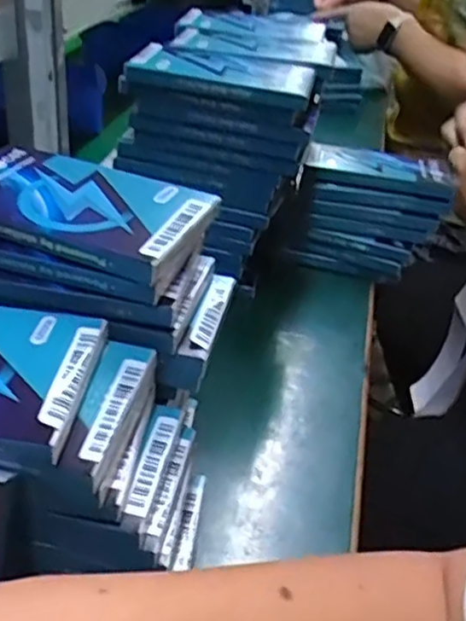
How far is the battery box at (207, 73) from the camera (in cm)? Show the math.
Endpoints: (124, 65), (314, 88)
Physical span ≈ 14.3 cm
Span in the image = √((314 − 124)² + (88 − 65)²) = 191 px
Focal length ≈ 680 px
Distance = focal length × physical span ÷ span in the image = 680 × 14.3 ÷ 191 = 50.9 cm
